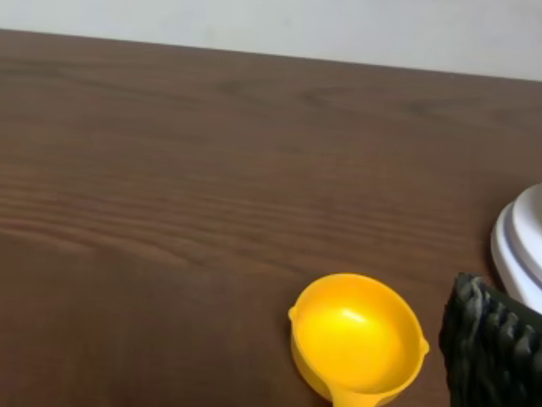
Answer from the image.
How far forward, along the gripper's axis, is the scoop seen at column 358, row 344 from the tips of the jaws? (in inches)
4.7

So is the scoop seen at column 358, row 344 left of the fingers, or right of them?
right

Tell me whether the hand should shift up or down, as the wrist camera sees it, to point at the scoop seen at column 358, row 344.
down

